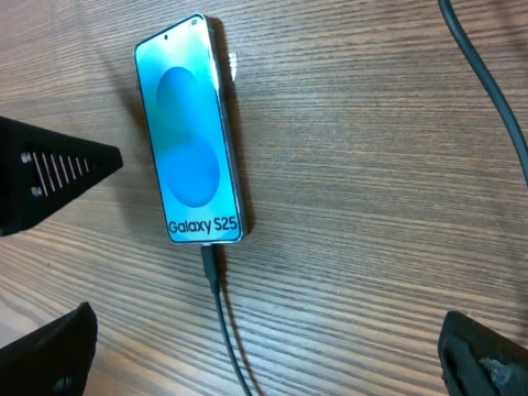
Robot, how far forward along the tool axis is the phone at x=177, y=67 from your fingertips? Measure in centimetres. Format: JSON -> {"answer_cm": 17.6}
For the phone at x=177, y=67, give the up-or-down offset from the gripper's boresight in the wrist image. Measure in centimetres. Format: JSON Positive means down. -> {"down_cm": -5.2}
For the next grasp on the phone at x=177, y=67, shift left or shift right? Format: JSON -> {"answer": "left"}
